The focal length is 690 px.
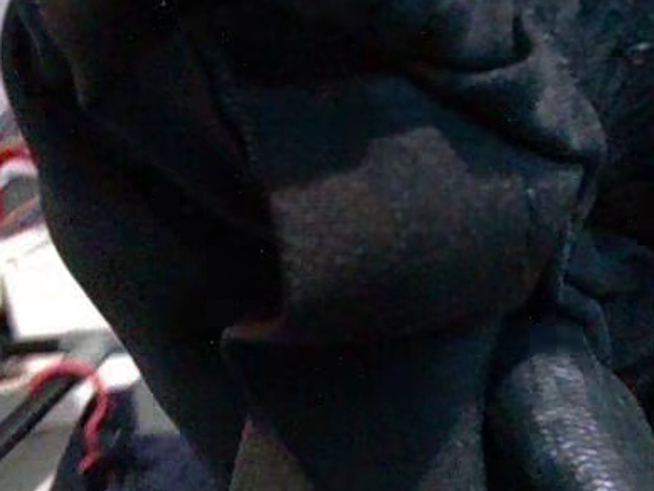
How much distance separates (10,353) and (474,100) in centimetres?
59.0

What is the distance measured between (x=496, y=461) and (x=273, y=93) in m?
0.039

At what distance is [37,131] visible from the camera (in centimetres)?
8.4

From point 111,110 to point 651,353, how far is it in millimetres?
78

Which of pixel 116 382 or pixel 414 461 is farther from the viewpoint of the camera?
pixel 116 382

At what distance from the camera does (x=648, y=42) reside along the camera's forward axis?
8.1cm

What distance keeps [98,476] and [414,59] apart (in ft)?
1.683

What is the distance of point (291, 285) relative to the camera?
5.8 cm

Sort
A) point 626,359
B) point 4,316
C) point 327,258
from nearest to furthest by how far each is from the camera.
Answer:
point 327,258 → point 626,359 → point 4,316

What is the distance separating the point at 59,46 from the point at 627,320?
0.077m

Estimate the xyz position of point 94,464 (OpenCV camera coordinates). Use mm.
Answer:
(-167, 158, 511)

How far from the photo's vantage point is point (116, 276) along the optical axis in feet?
0.289

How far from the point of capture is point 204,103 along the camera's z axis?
0.064 m

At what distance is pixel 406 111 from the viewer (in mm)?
60

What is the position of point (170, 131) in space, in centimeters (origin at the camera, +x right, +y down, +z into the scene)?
(-1.5, -1.1, 6.8)

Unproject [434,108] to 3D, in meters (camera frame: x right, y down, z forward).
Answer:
(0.010, -0.012, 0.060)

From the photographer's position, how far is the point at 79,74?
6.9cm

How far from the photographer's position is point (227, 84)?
0.202 ft

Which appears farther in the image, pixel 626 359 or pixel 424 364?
pixel 626 359

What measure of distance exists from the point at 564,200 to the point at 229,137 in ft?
0.105

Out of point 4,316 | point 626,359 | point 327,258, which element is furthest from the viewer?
point 4,316

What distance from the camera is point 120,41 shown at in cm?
6.6
